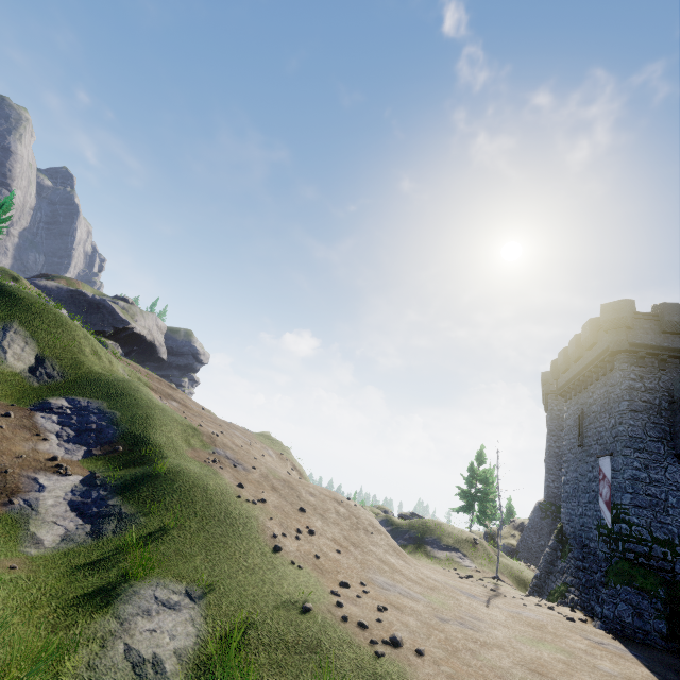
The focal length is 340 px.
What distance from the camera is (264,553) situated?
34.1ft

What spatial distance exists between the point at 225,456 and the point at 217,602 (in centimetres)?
1025

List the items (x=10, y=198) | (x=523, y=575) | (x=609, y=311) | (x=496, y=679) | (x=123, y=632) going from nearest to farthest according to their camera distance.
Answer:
(x=123, y=632), (x=496, y=679), (x=609, y=311), (x=523, y=575), (x=10, y=198)

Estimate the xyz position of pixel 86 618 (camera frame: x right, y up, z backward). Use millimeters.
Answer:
(-4879, -5370, -6547)

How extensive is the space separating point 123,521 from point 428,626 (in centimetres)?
911

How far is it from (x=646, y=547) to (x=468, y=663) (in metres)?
15.1

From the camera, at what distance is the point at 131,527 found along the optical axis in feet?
31.8

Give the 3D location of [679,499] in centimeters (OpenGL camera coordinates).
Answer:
(1690, -796, -1692)

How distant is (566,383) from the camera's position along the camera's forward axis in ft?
89.7

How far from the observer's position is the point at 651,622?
1455 cm

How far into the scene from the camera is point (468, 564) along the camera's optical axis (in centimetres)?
2464

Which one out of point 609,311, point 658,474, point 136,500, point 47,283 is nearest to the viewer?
point 136,500

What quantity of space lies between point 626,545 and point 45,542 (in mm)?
23667

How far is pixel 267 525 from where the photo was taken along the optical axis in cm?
1209

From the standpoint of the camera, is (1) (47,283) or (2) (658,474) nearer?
(2) (658,474)

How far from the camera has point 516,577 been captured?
26.1 m

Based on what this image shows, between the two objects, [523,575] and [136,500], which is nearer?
[136,500]

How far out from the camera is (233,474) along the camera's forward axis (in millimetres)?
15539

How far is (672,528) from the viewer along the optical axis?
16547mm

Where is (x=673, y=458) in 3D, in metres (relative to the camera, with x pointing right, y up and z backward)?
(17.30, -6.15, -17.66)

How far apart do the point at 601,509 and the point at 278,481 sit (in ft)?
60.3

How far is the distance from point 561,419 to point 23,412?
5352 cm

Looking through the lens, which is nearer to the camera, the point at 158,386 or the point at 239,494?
the point at 239,494
